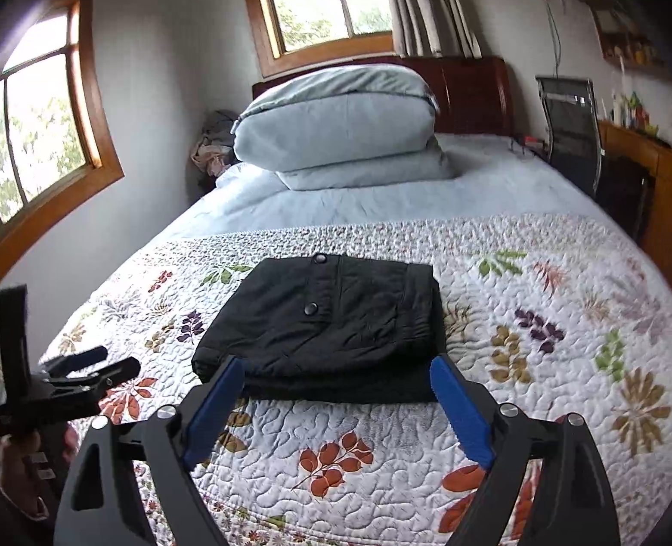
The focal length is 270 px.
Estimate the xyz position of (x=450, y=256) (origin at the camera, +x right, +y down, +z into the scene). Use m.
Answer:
(0.214, -0.032, 0.461)

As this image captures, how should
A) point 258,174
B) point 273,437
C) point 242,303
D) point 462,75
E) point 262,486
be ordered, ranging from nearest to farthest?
point 262,486, point 273,437, point 242,303, point 258,174, point 462,75

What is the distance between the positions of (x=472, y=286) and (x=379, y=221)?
320mm

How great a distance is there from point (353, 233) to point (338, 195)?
0.253 meters

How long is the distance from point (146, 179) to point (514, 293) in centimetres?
185.2

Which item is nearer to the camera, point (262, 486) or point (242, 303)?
point (262, 486)

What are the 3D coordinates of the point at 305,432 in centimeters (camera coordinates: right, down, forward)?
(-3.3, 17.0, 24.5)

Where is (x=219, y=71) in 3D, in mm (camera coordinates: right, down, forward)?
(-927, -1626, 1504)

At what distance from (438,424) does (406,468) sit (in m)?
0.057

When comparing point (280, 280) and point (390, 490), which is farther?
point (280, 280)

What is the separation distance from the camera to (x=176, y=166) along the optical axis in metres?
1.510

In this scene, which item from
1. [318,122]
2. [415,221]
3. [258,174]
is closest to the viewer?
[415,221]

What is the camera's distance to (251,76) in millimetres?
1509

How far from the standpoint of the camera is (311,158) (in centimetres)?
79.8

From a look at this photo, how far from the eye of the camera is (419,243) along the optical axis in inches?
20.41

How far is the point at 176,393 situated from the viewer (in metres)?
0.305

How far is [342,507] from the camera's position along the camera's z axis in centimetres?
17.2

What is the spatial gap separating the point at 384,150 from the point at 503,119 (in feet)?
3.930

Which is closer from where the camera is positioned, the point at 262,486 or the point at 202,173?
the point at 262,486

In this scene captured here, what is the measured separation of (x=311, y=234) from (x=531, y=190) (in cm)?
68.2

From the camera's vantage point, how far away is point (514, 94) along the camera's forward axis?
1190mm

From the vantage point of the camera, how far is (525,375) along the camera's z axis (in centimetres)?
23.3

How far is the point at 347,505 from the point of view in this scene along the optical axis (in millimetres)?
172
